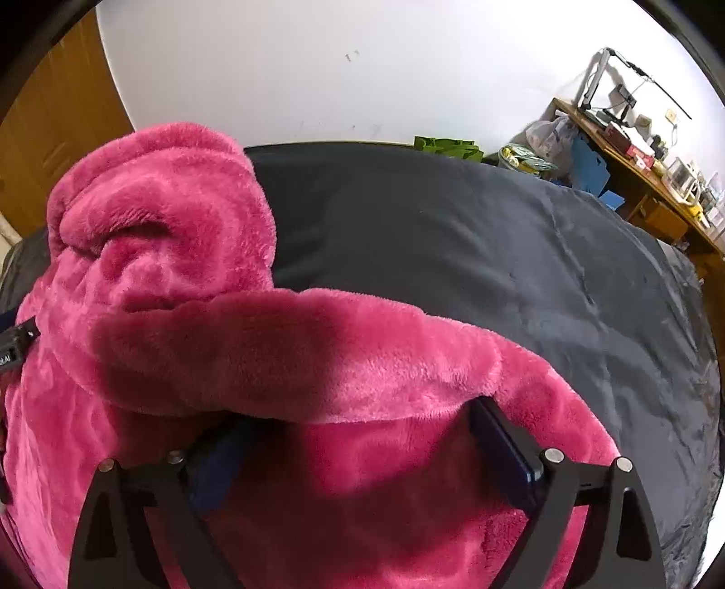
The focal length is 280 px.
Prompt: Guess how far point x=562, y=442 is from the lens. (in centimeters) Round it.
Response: about 8 cm

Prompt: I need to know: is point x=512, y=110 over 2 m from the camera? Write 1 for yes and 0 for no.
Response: 0

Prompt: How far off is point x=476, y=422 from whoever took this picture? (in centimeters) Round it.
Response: about 9 cm

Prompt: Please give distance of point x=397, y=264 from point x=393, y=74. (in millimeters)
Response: about 1132 mm

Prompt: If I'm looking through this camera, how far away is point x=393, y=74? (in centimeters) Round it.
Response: about 82 cm

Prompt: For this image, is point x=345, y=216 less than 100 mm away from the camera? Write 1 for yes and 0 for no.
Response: 0

